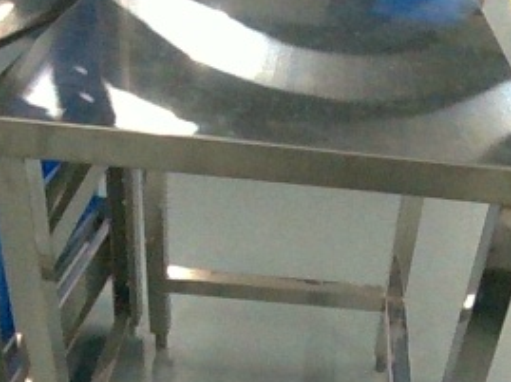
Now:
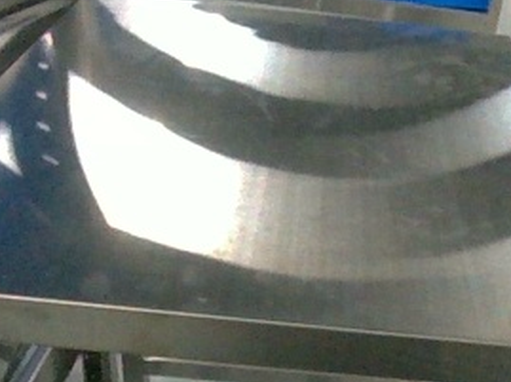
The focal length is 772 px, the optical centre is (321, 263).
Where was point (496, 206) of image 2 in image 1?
[445, 93]
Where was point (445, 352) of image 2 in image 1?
[399, 169]
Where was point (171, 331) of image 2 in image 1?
[211, 153]
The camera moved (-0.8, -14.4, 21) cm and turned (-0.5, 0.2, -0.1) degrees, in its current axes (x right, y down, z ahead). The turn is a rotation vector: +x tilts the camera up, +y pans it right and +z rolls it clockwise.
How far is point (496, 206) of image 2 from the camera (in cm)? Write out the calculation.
Same point in image 1: (445, 93)
Lens distortion: small
Corrected for the turn = (445, 93) rotated by (0.5, -0.2, 0.1) degrees = (443, 86)
Shift in y = 86 − 206 = -120 px
Pixels from centre = 86 − 263 = -177 px
Depth = (focal length × move down − pixels from centre × move ahead) / shift = (772 × (-14.4) − (-177) × 21) / (-120) = (-11116.8 − (-3717)) / (-120) = -7399.8 / (-120) = 61.7 cm
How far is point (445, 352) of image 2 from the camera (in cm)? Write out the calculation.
Same point in image 1: (399, 169)
Lens distortion: small
Corrected for the turn = (399, 169) rotated by (0.5, -0.2, 0.1) degrees = (397, 162)
Shift in y = 162 − 352 = -190 px
Pixels from centre = 162 − 263 = -101 px
Depth = (focal length × move down − pixels from centre × move ahead) / shift = (772 × (-14.4) − (-101) × 21) / (-190) = (-11116.8 − (-2121)) / (-190) = -8995.8 / (-190) = 47.3 cm
